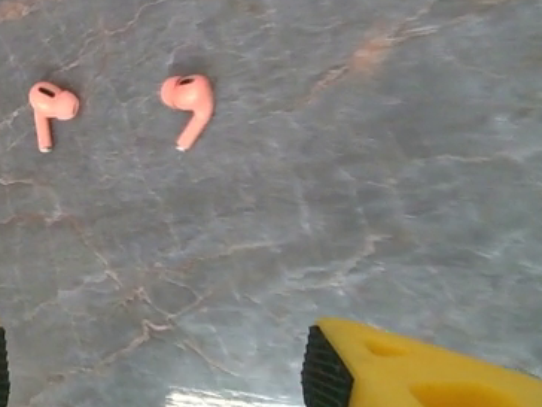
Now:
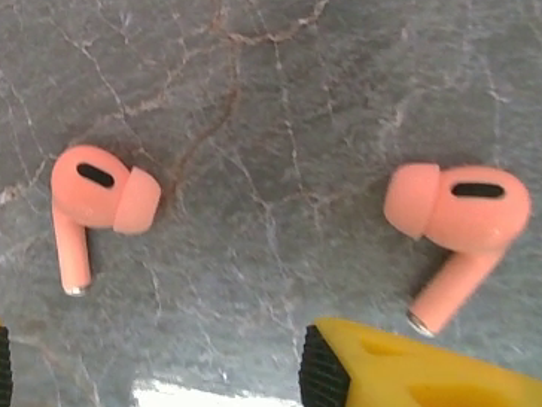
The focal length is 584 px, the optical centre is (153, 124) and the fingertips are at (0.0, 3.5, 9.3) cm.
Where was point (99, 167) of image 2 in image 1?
[48, 89]
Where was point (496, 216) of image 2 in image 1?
[192, 90]
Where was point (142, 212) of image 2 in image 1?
[69, 108]
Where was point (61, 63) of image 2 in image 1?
[37, 49]
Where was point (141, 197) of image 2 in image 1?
[68, 102]
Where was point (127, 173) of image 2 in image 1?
[61, 91]
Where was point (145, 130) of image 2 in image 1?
[72, 75]
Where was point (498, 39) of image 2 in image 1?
[204, 23]
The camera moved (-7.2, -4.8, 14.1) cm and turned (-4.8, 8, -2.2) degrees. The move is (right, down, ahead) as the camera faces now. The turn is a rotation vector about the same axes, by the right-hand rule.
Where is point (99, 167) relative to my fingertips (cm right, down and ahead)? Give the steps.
In image 1: (48, 89)
Lens distortion: small
Without the rotation = (48, 89) rotated by (4.8, -8, 2.2) degrees = (-38, 31)
Parallax in x = -38 - 99 = -137 px
Pixels from centre = -38 - 153 = -191 px
Depth = (focal length · move right - pixels from centre · move ahead) / parallax = (584 · (-7.2) - (-191) · 14.1) / (-137) = (-4204.8 - (-2693.1)) / (-137) = -1511.7 / (-137) = 11.0 cm
Right of the camera = (x - centre x) · depth / focal length = (99 - 153) · 11.0 / 584 = -1.0 cm
Down from the camera = (y - centre y) · depth / focal length = (167 - 124) · 11.0 / 584 = 0.8 cm
Offset = (right, down, depth) - fingertips = (-1.0, 0.8, 11.0) - (0.0, 3.5, 9.3) = (-1.0, -2.7, 1.7) cm
If I closed now, would that point be between the fingertips? no
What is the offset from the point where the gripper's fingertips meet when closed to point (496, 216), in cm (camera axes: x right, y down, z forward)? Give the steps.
In image 1: (192, 90)
Lens distortion: small
Without the rotation = (192, 90) rotated by (4.8, -8, 2.2) degrees = (113, 40)
Parallax in x = 113 - 496 = -383 px
Pixels from centre = 113 - 153 = -40 px
Depth = (focal length · move right - pixels from centre · move ahead) / parallax = (584 · (-7.2) - (-40) · 14.1) / (-383) = (-4204.8 - (-564)) / (-383) = -3640.8 / (-383) = 9.5 cm
Right of the camera = (x - centre x) · depth / focal length = (496 - 153) · 9.5 / 584 = 5.6 cm
Down from the camera = (y - centre y) · depth / focal length = (216 - 124) · 9.5 / 584 = 1.5 cm
Offset = (right, down, depth) - fingertips = (5.6, 1.5, 9.5) - (0.0, 3.5, 9.3) = (5.6, -2.0, 0.2) cm
If I closed now, would that point be between the fingertips? no
